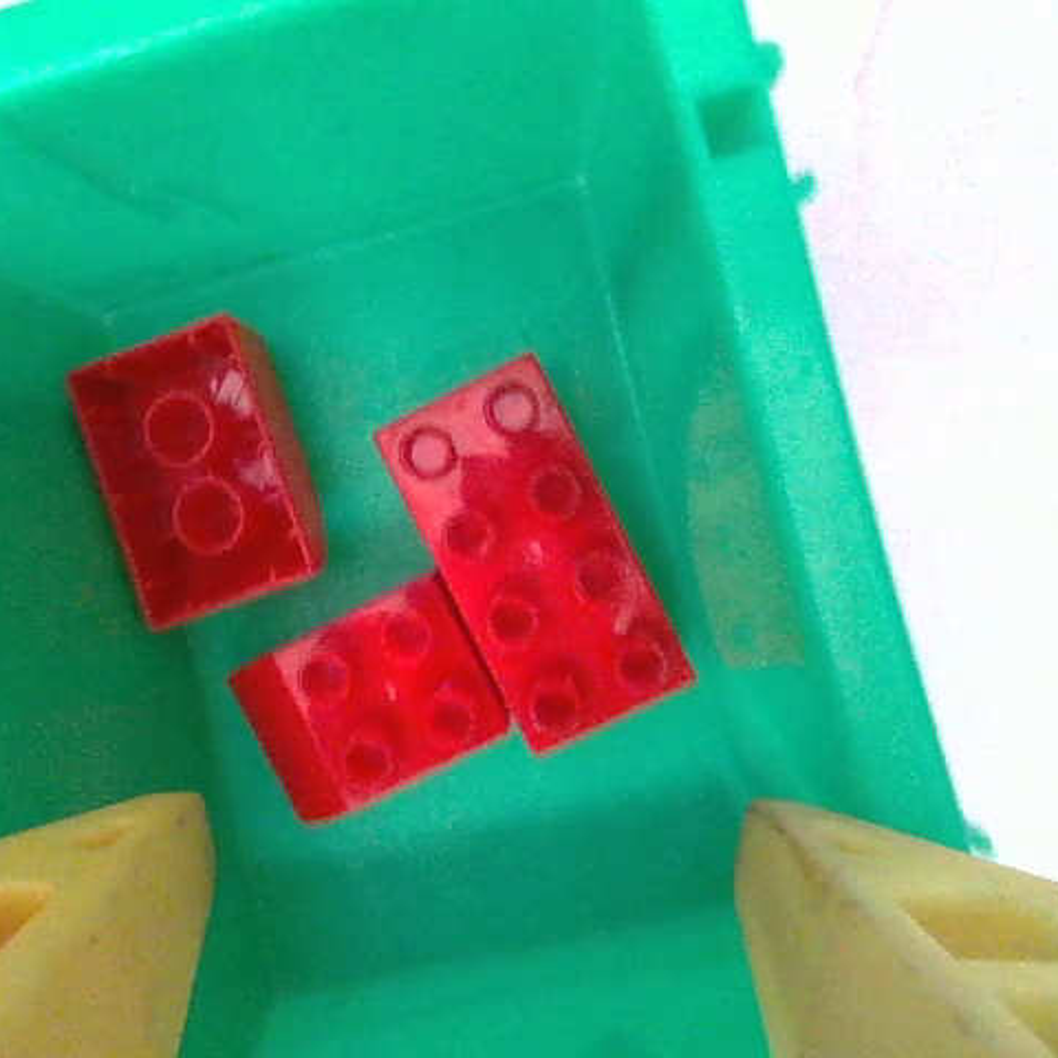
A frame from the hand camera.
Tell me if the red lego at 184,413 is wider than 2 cm.
Answer: Yes.
